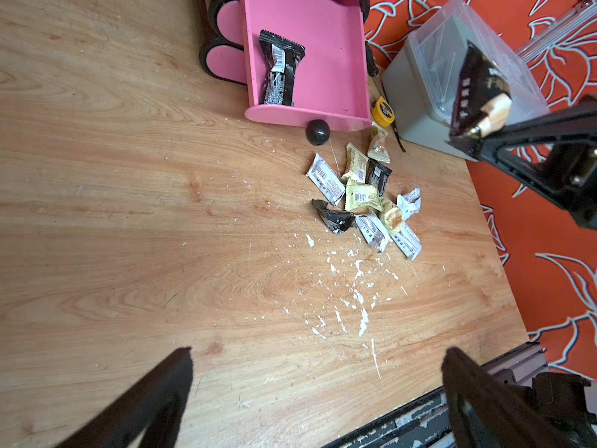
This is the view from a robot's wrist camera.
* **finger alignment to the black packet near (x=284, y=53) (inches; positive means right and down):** -1.5, -4.6
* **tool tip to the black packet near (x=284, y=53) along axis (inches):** 12.2
